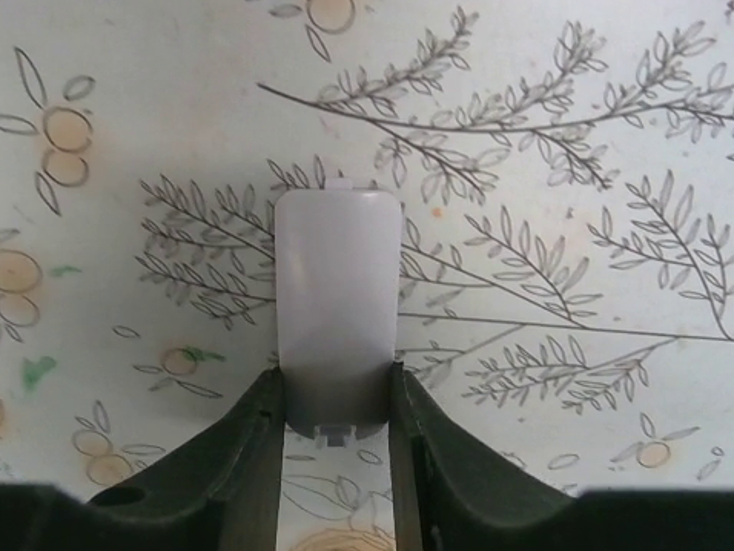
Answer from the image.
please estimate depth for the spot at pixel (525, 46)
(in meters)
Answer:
Looks like 0.121m.
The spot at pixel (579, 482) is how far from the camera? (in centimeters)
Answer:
Roughly 17.2cm.
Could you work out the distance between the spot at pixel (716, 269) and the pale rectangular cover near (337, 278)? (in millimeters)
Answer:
Approximately 90mm.
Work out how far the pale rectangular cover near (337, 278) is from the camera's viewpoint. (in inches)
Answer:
Its depth is about 5.2in.
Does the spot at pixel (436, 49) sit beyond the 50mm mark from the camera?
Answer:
yes
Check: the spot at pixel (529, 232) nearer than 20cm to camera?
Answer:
yes
